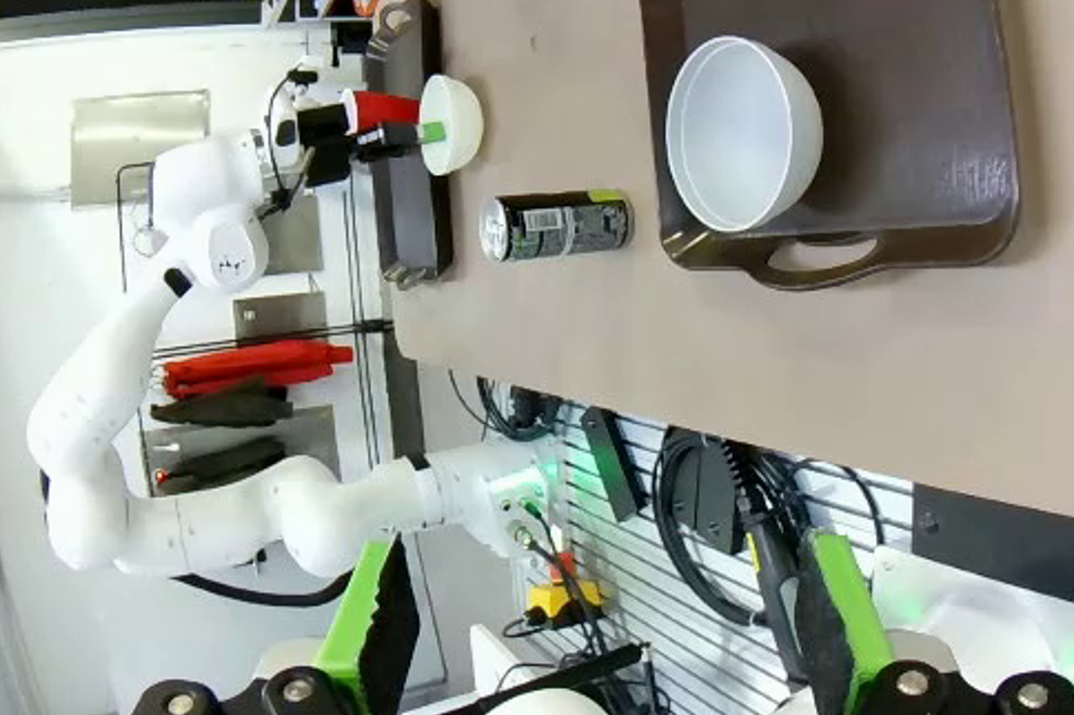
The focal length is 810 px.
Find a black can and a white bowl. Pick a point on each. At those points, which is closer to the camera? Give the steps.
Black can: pixel (566, 223), depth: about 61.6 cm
White bowl: pixel (744, 112), depth: about 48.3 cm
Depths: 48.3 < 61.6
Closer: white bowl
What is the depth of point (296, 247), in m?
4.37
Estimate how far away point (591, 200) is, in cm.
63.3
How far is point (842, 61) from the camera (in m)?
0.43
